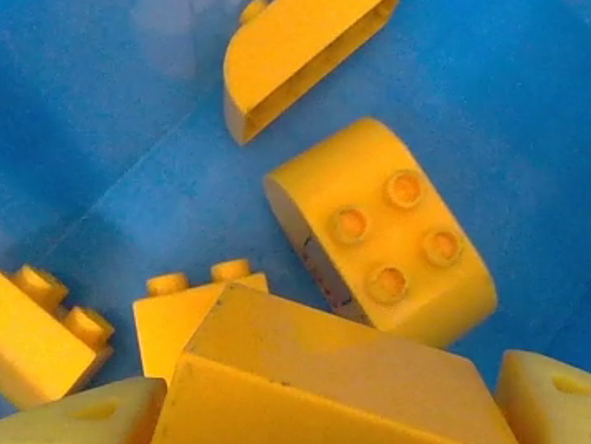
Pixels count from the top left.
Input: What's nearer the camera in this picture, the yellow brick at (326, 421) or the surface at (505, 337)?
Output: The yellow brick at (326, 421), I think.
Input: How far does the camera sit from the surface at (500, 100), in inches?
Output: Around 8.1 inches.
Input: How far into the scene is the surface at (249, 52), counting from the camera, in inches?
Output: 6.5 inches or so.
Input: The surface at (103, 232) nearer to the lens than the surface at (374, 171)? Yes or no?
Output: no
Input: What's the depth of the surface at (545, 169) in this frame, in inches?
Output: It's about 8.1 inches away.
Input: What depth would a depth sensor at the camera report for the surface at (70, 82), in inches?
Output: I'd say 4.8 inches.
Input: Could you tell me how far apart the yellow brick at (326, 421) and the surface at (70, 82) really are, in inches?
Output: Estimated: 3.3 inches.
